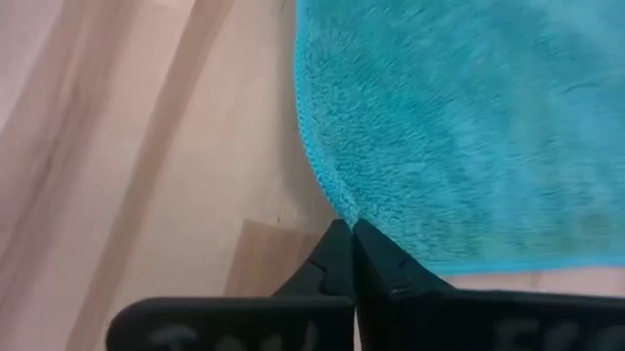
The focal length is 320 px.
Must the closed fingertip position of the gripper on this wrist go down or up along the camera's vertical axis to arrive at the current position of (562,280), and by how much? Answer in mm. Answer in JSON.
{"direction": "down", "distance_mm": 29}

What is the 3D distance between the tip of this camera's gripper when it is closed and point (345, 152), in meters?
0.035

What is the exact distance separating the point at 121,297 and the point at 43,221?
0.118 feet

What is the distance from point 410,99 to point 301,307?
12.2 cm

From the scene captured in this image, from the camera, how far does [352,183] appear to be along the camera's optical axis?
127mm

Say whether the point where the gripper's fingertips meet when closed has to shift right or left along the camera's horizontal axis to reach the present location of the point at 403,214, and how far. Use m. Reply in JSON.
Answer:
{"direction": "right", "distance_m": 0.026}

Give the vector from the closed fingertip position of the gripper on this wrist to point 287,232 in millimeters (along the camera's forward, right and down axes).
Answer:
(12, -21, 3)

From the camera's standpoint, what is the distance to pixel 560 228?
5.73 inches

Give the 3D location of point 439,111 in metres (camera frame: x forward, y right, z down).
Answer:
(0.140, 0.056, -0.029)

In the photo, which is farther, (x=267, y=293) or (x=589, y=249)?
(x=589, y=249)

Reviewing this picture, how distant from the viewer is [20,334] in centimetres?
9.7

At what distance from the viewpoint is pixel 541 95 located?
0.153m

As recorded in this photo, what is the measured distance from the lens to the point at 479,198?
13.8 cm

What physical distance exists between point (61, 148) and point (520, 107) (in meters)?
0.192

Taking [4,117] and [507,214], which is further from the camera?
[507,214]

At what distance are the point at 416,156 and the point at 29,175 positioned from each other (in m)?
0.142

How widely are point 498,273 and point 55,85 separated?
19.1cm

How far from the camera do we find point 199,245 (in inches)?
4.47

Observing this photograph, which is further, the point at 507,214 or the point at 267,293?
the point at 507,214

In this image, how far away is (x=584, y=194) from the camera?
0.150m

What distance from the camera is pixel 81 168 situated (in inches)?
4.31

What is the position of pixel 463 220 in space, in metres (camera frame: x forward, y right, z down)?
(0.135, 0.063, 0.019)

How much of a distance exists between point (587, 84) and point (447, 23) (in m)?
0.080

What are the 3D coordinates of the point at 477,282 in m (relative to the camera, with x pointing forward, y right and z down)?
(0.135, 0.070, 0.045)

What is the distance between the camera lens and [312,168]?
0.423ft
